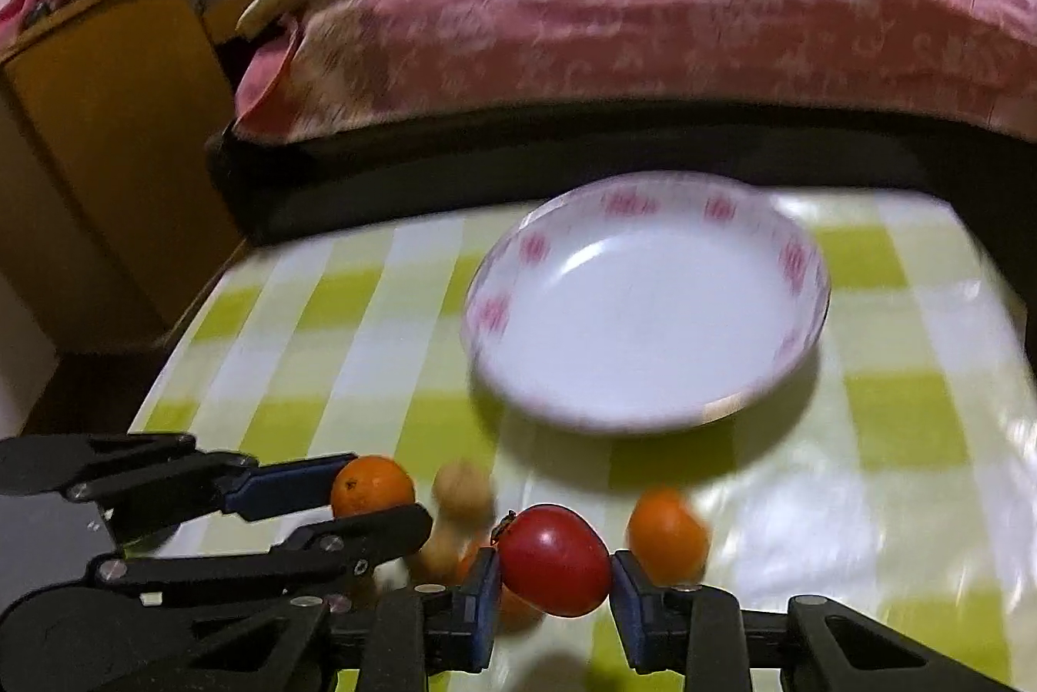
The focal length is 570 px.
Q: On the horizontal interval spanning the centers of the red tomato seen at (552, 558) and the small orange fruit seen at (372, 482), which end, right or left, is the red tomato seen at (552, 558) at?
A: Right
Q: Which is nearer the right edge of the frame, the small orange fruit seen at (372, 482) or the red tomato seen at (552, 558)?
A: The red tomato
